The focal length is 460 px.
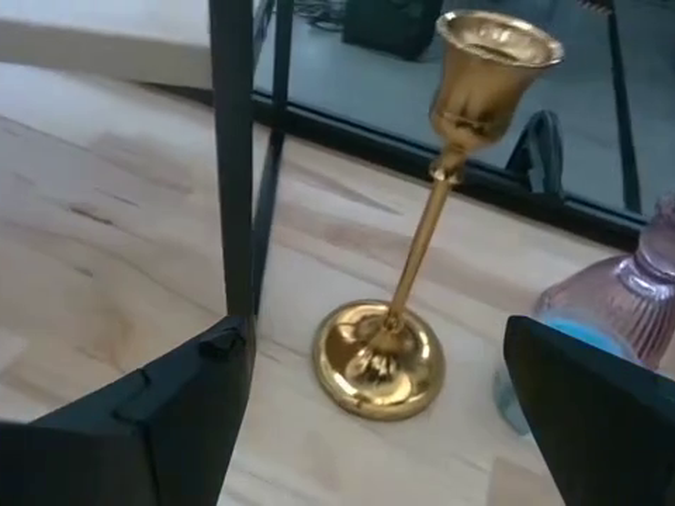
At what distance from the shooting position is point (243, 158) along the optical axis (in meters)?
0.142

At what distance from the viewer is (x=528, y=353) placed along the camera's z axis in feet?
0.314

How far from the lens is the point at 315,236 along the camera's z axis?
290 millimetres

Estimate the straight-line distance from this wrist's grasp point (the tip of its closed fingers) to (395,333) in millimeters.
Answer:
111

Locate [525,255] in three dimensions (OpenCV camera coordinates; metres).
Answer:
(0.126, 0.001, 0.305)

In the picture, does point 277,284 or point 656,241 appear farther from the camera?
point 277,284

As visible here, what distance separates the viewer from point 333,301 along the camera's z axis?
25.7 centimetres

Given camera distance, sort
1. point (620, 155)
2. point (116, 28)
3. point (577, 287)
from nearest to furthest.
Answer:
point (116, 28), point (577, 287), point (620, 155)

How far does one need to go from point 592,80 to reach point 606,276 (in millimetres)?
2758

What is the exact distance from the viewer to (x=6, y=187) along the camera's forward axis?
282mm

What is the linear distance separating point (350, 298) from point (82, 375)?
0.138 meters

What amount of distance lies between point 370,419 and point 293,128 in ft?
0.768

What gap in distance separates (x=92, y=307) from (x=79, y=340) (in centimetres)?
2.0

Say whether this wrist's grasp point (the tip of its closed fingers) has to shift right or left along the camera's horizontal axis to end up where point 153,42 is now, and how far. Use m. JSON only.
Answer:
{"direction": "left", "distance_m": 0.059}

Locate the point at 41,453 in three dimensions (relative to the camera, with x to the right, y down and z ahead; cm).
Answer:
(-2.7, 1.8, 4.1)

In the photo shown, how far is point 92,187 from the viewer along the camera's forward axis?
0.292 m

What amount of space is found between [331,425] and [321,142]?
0.733 feet

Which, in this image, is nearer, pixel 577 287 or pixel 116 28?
pixel 116 28

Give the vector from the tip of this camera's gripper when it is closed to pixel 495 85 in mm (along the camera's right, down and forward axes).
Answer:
(30, -62, 9)

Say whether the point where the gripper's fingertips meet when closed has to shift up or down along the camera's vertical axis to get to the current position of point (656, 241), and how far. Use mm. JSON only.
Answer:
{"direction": "up", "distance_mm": 24}

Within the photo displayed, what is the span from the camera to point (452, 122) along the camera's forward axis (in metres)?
0.129

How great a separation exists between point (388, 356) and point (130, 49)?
0.163 m

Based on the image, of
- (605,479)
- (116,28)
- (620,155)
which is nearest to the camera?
(605,479)

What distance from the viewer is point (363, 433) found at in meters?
0.208

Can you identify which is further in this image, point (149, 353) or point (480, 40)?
point (149, 353)

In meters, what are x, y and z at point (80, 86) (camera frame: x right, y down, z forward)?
(-0.207, -0.135, 0.369)

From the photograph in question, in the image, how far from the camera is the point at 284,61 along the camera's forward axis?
32.3 centimetres
